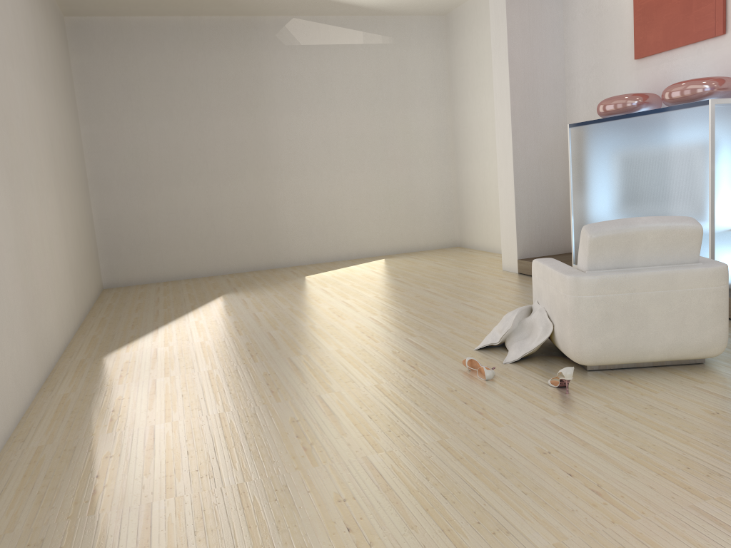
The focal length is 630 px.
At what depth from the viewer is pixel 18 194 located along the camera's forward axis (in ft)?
14.1

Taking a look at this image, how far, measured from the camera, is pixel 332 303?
632 cm

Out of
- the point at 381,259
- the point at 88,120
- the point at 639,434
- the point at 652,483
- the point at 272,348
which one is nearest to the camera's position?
the point at 652,483

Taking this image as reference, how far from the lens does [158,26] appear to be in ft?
28.0

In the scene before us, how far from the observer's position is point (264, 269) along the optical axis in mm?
9343

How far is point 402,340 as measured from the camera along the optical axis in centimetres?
469

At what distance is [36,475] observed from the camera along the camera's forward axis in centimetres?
285

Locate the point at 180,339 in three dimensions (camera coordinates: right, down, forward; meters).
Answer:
(-1.55, 0.55, 5.31)

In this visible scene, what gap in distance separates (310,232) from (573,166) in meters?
4.47

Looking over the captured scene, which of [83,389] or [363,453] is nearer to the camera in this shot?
[363,453]

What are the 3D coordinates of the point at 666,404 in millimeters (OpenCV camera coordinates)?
(1460, 635, 3071)

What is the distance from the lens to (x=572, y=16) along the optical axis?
6835mm

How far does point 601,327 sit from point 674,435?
34.3 inches

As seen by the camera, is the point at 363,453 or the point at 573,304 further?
the point at 573,304

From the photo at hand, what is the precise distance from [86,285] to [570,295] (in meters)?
5.49

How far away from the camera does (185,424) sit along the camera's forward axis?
3.33m

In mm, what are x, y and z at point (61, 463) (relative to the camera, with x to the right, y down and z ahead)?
(-1426, 888, 2965)

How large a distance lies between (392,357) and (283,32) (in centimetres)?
638

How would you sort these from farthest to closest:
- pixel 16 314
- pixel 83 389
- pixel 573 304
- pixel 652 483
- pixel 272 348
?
pixel 272 348 > pixel 83 389 > pixel 16 314 > pixel 573 304 > pixel 652 483

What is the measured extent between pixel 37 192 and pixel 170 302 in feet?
8.07

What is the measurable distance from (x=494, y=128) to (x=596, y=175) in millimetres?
3195

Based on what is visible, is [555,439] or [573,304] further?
[573,304]

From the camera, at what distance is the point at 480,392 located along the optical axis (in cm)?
345
